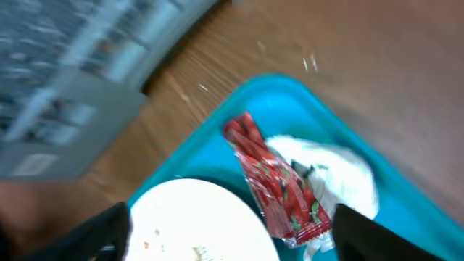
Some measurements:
**With a forward move of 2 inches, do the fingertips end up short of where they'd be level with the white napkin at (x=341, y=180)? True or false?**
True.

**In which vertical direction within the image would the gripper move away from the red wrapper?**
up

**What direction should the gripper shift laterally to get closer to the red wrapper?**
right

**Is your hand currently to the right of the white napkin at (x=341, y=180)? True or false?**
False.

**Tell me whether the white napkin at (x=341, y=180) needs to go down or up in the image to reach the red wrapper.**
down

